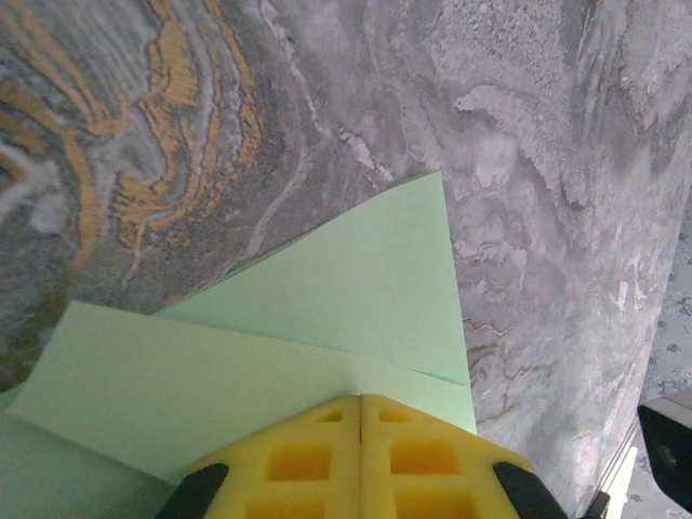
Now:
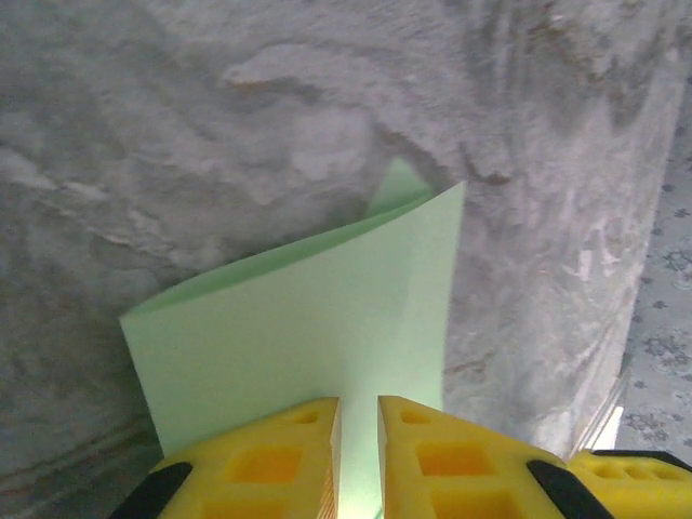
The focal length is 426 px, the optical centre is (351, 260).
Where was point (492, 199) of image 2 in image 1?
[572, 222]
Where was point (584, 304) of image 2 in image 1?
[618, 333]
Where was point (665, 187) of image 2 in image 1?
[680, 235]
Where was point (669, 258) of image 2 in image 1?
[683, 303]
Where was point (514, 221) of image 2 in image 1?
[583, 244]
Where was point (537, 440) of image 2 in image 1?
[575, 460]
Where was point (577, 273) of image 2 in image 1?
[617, 301]
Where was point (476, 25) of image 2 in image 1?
[579, 81]
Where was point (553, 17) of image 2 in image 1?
[622, 78]
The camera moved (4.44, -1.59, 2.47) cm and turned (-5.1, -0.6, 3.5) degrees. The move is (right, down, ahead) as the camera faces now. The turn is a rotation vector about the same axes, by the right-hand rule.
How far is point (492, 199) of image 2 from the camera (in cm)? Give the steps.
In image 1: (572, 222)
Lens distortion: small
Corrected for the turn = (572, 222) rotated by (5.1, 0.6, -3.5) degrees = (577, 169)
Shift in x = 577 − 492 = 85 px
Pixels from centre = 577 − 351 = 226 px
Depth = (focal length × move right − pixels from centre × move ahead) / shift = (426 × 4.44 − 226 × 2.47) / 85 = (1891.44 − 558.22) / 85 = 1333.22 / 85 = 15.7 cm
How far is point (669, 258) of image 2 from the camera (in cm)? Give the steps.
In image 1: (683, 303)
Lens distortion: small
Corrected for the turn = (683, 303) rotated by (5.1, 0.6, -3.5) degrees = (690, 245)
Shift in x = 690 − 669 = 21 px
Pixels from centre = 690 − 351 = 339 px
Depth = (focal length × move right − pixels from centre × move ahead) / shift = (426 × 4.44 − 339 × 2.47) / 21 = (1891.44 − 837.33) / 21 = 1054.11 / 21 = 50.2 cm
